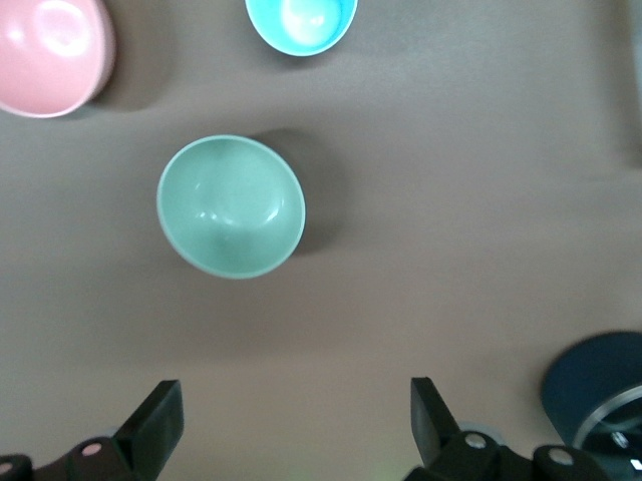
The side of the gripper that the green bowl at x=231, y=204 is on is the left.
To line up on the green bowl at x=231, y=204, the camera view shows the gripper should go up.
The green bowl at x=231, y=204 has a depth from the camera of 40.1cm.
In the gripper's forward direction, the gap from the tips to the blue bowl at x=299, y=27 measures 20.4cm.
